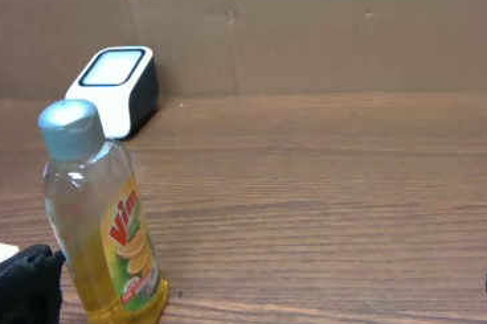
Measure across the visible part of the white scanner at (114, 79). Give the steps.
True span ≈ 11.2 cm
Endpoints: (91, 58), (151, 114)
Span in pixels = √((151 − 91)² + (114 − 58)²) = 82 px
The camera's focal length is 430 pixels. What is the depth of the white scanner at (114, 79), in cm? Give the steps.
Depth = focal length × true span ÷ span in pixels = 430 × 11.2 ÷ 82 = 58.7 cm
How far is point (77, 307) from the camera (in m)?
0.315
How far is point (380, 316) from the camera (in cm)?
28.8
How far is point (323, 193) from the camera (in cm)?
41.6
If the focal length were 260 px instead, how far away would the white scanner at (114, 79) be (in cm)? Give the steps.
Depth = focal length × true span ÷ span in pixels = 260 × 11.2 ÷ 82 = 35.5 cm
